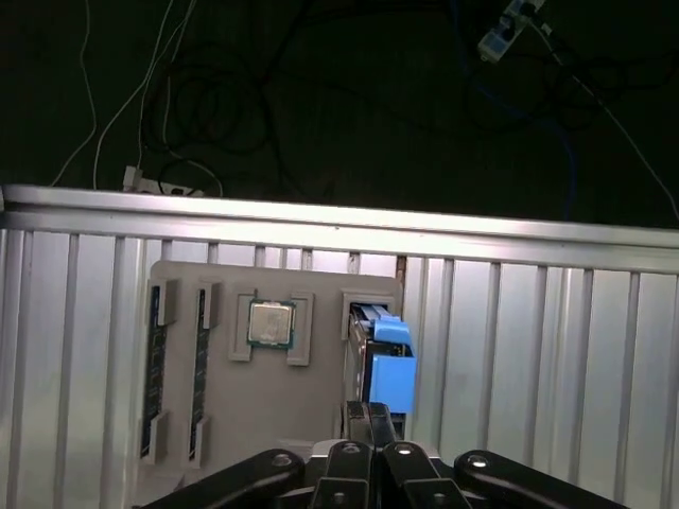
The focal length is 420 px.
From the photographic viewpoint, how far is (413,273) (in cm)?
35.5

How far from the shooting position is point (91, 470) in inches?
13.98

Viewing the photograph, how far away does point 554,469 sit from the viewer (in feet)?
1.164

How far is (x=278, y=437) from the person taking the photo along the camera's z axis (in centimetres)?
34.8

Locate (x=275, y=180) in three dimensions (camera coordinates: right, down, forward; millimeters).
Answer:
(-182, -226, 1193)

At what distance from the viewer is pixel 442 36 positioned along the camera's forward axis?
118.4 centimetres

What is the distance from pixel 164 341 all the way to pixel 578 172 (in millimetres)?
1232

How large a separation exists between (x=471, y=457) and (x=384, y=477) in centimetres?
2.3

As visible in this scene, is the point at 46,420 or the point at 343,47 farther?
the point at 343,47

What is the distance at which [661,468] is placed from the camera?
0.354m

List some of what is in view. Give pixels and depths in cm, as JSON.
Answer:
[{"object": "disk", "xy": [392, 366], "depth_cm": 19.5}, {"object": "processor chip", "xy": [271, 323], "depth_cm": 33.4}, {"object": "tray", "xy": [309, 415], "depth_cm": 34.7}]

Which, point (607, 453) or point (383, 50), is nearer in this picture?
point (607, 453)

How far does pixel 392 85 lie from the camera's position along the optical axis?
1.188 meters

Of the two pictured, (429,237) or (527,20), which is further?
(527,20)

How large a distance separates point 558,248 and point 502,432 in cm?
16.3

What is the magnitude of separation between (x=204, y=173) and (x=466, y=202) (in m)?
0.753

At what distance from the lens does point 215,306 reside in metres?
0.337

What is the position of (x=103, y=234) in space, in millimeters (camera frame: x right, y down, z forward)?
(-202, -22, 357)
